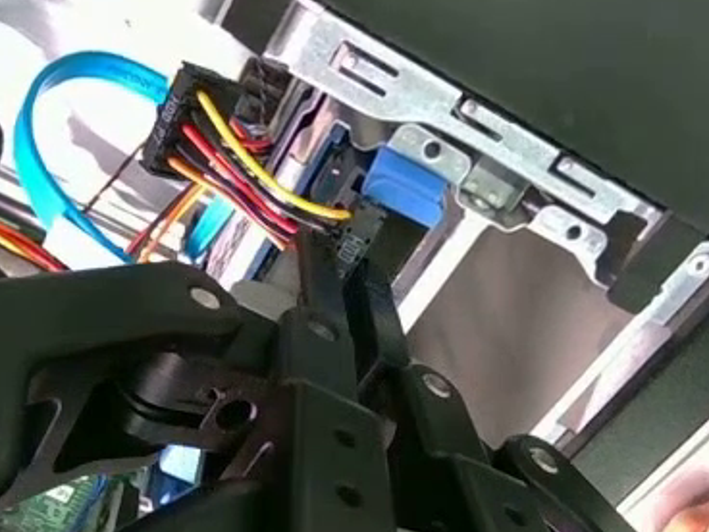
Input: How far is the point at <205, 523> located from the point at <245, 10>? In inches, please.
Output: 3.5
Input: What depth does the camera see the point at <37, 374> at? In inches, please.
Output: 3.2
Input: The point at <81, 365> is it farther from camera than the point at <126, 18>?
Output: nope
